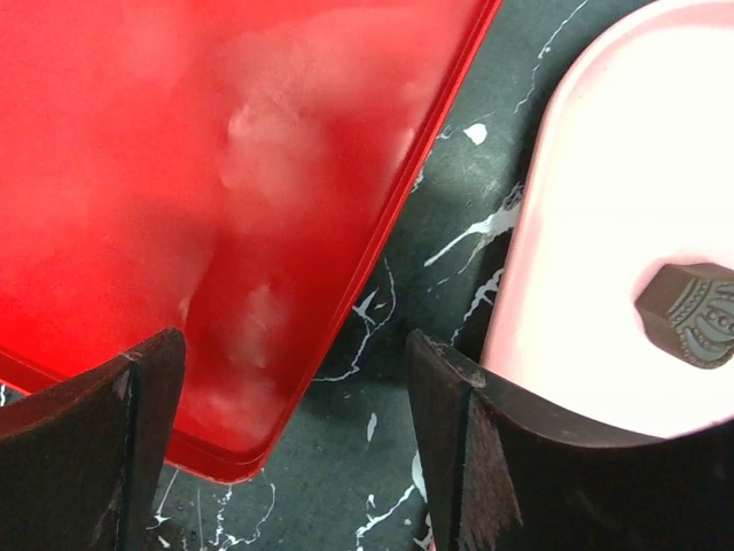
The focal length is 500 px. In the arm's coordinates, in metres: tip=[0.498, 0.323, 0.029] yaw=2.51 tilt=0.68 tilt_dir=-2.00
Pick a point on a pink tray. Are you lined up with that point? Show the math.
Pink tray: at (666, 178)
Going straight down, the gripper lands at: (296, 333)
Offset right in the picture ≈ 0.100 m
Offset up in the picture ≈ 0.048 m
Picture right, in the arm's axes = (cos(yaw), sin(yaw)) = (cos(2.51), sin(2.51)) = (-0.807, 0.590)
Picture up, in the arm's axes = (-sin(yaw), cos(yaw)) = (-0.590, -0.807)
Move = offset right · picture right + offset up · picture up = 0.100 · (-0.807, 0.590) + 0.048 · (-0.590, -0.807) = (-0.109, 0.020) m
Goal = tip + move = (0.498, 0.323) + (-0.109, 0.020) = (0.389, 0.343) m
Length of the move = √((-0.109)² + 0.020²) = 0.111 m
Lined up (within 0.02 m)? 0.111 ≥ 0.02, so no
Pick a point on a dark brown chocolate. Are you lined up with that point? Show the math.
Dark brown chocolate: at (704, 304)
Going straight down, the gripper lands at: (296, 333)
Offset right in the picture ≈ 0.106 m
Offset up in the picture ≈ 0.017 m
Picture right, in the arm's axes = (cos(yaw), sin(yaw)) = (cos(2.51), sin(2.51)) = (-0.807, 0.590)
Picture up, in the arm's axes = (-sin(yaw), cos(yaw)) = (-0.590, -0.807)
Move = offset right · picture right + offset up · picture up = 0.106 · (-0.807, 0.590) + 0.017 · (-0.590, -0.807) = (-0.096, 0.049) m
Goal = tip + move = (0.498, 0.323) + (-0.096, 0.049) = (0.402, 0.372) m
Length of the move = √((-0.096)² + 0.049²) = 0.108 m
Lined up (within 0.02 m)? 0.108 ≥ 0.02, so no
